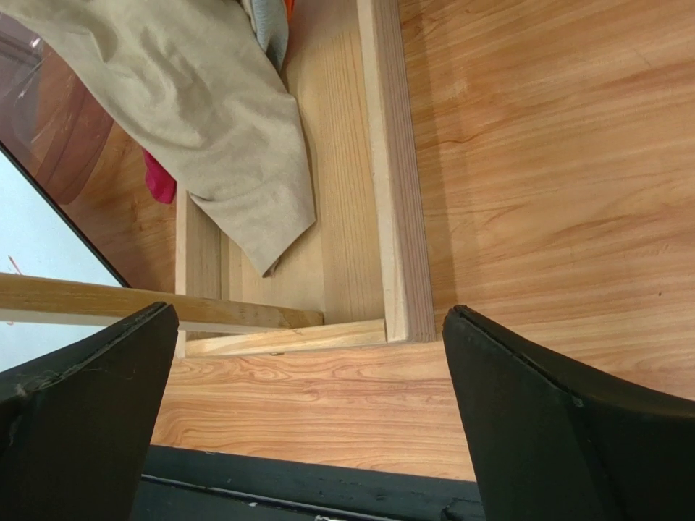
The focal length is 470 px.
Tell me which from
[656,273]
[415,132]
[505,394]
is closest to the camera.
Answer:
[505,394]

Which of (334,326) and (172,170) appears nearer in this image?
(334,326)

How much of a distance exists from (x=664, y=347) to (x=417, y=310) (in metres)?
0.145

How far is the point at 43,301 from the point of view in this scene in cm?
20.9

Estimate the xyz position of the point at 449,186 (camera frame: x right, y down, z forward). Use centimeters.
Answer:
(7.8, -5.8, 37.2)

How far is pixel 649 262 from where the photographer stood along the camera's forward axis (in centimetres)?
29.9

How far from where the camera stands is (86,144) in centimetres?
55.1

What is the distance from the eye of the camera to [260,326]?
0.335 meters

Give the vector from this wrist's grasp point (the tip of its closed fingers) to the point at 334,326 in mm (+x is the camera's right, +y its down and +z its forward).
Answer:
(4, 32, 194)

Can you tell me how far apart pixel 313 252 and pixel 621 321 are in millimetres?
237

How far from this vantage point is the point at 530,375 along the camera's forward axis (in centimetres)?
9.2

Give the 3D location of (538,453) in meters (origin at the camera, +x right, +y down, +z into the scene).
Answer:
(0.035, 0.036, 0.089)

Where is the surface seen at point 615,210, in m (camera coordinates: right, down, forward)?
(0.171, -0.032, 0.313)

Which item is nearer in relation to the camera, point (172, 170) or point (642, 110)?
point (642, 110)

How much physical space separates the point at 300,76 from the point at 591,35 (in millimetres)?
253

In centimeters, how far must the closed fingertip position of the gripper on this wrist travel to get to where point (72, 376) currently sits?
7.5

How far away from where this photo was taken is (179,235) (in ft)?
1.481

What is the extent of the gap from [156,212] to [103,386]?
506 mm

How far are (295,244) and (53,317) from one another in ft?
0.795

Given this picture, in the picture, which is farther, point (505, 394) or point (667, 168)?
point (667, 168)

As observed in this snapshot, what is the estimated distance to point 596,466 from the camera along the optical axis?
0.072m

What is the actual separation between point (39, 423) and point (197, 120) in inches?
15.87

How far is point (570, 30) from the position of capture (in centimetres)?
34.4

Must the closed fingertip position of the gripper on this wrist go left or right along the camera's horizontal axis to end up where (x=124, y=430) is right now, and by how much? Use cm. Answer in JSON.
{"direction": "left", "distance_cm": 4.0}

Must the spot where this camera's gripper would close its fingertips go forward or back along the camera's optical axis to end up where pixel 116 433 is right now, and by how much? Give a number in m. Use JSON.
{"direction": "back", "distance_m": 0.045}

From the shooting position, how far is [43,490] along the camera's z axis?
0.075 meters

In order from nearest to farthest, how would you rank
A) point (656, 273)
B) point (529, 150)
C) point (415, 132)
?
point (656, 273) → point (529, 150) → point (415, 132)
